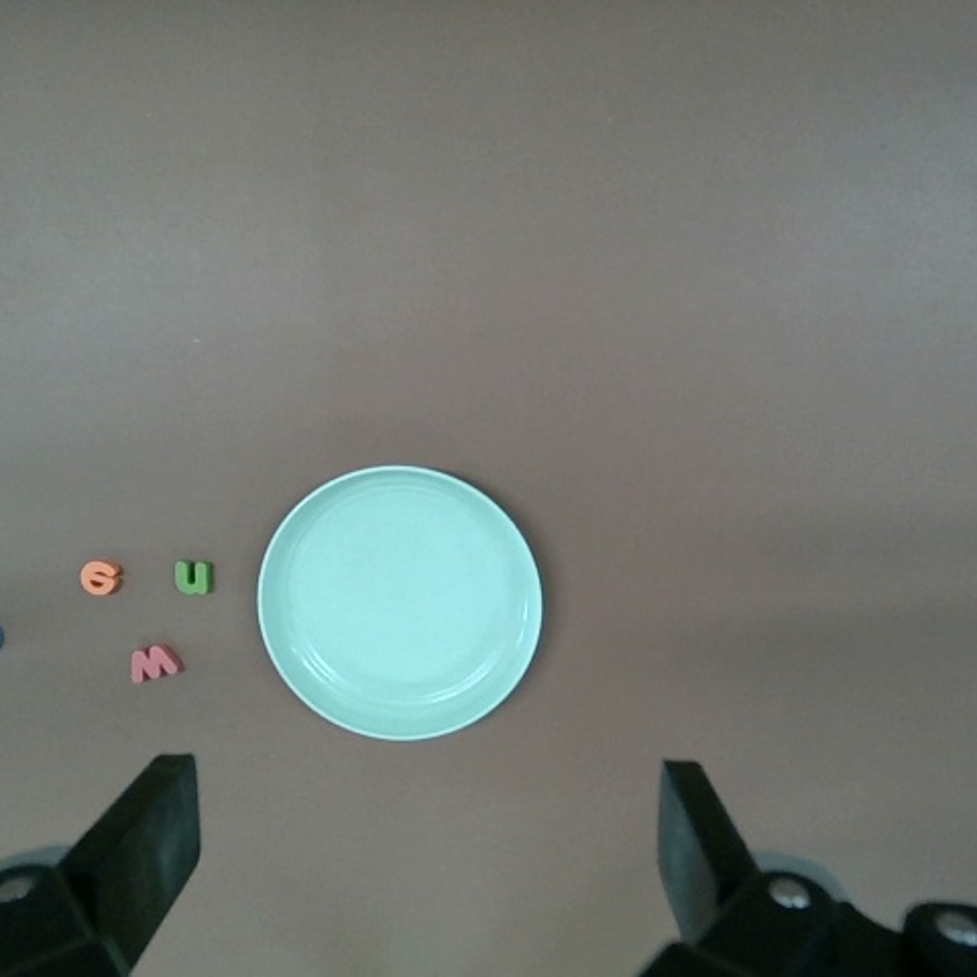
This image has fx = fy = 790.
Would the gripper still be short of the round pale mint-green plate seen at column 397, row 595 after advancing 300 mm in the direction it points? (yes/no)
yes
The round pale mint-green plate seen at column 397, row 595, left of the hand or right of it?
left
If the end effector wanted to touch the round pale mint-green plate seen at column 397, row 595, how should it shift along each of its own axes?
left 50 mm / down 61 mm / forward 398 mm
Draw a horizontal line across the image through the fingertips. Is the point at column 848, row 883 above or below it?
below
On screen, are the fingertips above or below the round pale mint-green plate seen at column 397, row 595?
below
